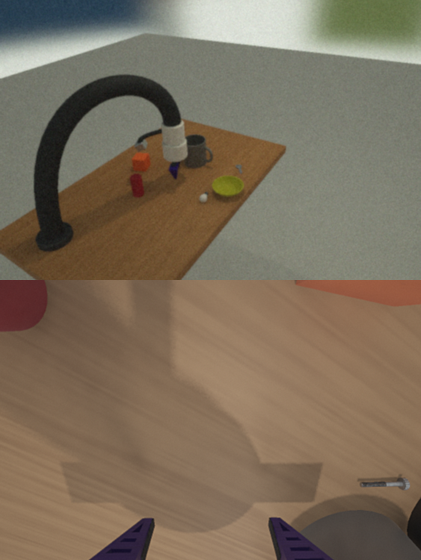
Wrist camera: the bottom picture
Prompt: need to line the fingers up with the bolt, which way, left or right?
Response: Right, as far as I can tell.

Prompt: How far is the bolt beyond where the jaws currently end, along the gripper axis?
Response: That'd be 14 millimeters.

